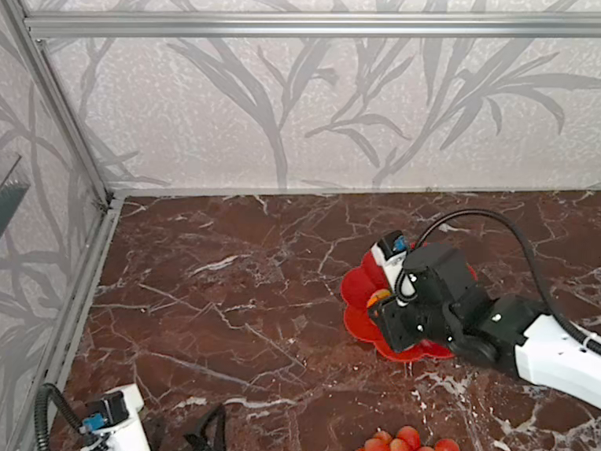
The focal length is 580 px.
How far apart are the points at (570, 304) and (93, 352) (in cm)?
85.7
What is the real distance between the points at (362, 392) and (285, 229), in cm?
38.6
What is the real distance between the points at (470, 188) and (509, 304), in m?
0.65
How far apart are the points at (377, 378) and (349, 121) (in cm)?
50.4
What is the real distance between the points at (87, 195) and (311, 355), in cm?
62.1
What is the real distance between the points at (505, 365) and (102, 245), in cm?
89.2
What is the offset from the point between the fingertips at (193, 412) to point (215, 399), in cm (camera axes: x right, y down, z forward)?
-2.9, 4.5, 23.0
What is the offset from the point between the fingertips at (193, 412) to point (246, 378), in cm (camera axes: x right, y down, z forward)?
1.9, 1.6, 25.2
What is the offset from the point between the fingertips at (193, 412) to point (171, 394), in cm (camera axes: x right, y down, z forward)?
-10.1, 3.9, 23.4
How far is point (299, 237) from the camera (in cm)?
116.6
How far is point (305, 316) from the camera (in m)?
1.04
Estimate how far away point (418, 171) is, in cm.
125.1
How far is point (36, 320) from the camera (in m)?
1.04
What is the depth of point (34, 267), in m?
1.03
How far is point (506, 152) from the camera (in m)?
1.21
